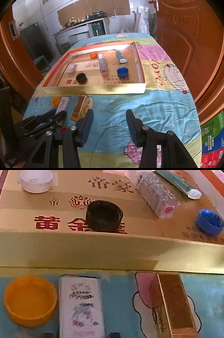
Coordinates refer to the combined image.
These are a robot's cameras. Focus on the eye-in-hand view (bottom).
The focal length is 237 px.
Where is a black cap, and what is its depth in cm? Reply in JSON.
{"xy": [104, 216], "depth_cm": 18.9}
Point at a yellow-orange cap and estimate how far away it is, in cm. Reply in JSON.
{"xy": [30, 300], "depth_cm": 13.4}
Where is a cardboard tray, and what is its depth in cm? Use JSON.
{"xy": [96, 258], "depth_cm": 15.4}
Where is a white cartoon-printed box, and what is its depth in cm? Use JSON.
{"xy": [83, 333], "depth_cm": 12.3}
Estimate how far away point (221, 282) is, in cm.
17.4
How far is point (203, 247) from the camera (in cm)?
15.3
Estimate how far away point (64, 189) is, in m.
0.216
